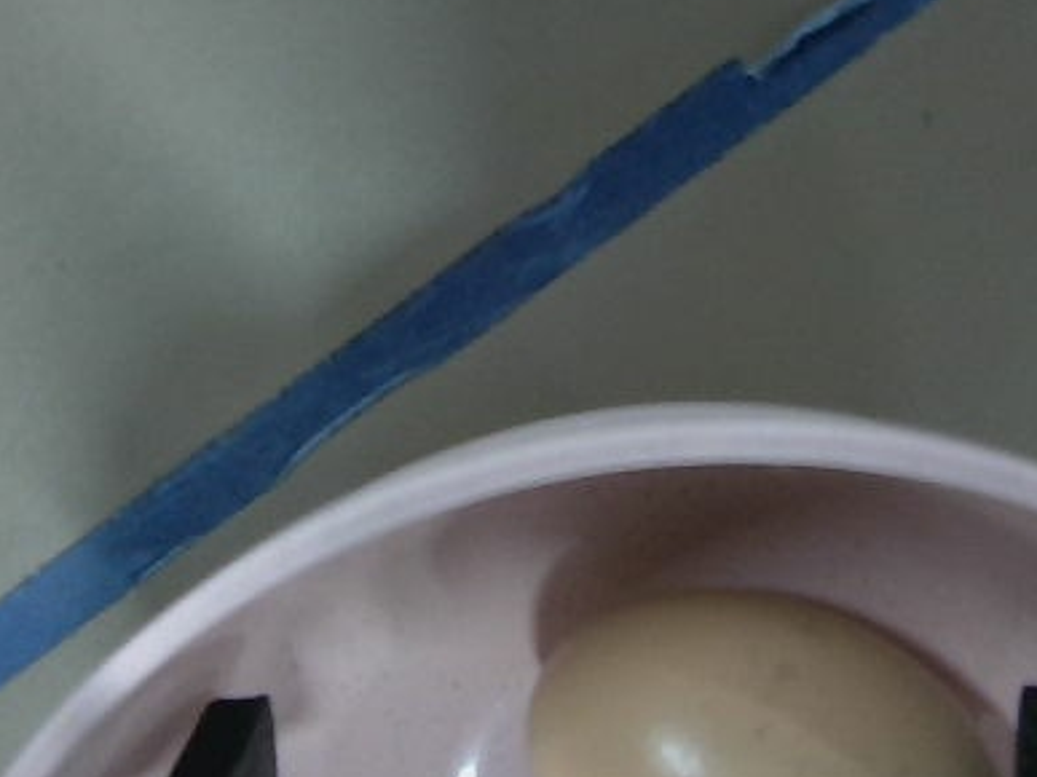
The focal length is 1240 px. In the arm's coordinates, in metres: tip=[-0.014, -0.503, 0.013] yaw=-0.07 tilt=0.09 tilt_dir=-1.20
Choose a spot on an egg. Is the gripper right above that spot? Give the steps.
Egg: pixel (751, 759)
Spot straight below the gripper: (636, 727)
Error right in the image ≈ 0.012 m
Error up in the image ≈ 0.005 m, ignoring height (the point only appears below the landing spot because of the viewpoint)
Image right, in the arm's axes = (cos(yaw), sin(yaw)) = (cos(-0.07), sin(-0.07)) = (0.998, -0.070)
Image up, in the arm's axes = (-sin(yaw), cos(yaw)) = (0.070, 0.998)
Move = error right × image right + error up × image up = 0.012 × (0.998, -0.070) + 0.005 × (0.070, 0.998) = (0.012, 0.004) m
New position = tip + move = (-0.014, -0.503) + (0.012, 0.004) = (-0.002, -0.499) m
Length of the move = √(0.012² + 0.004²) = 0.013 m
Lined up (within 0.02 m)? 0.013 < 0.02, so yes
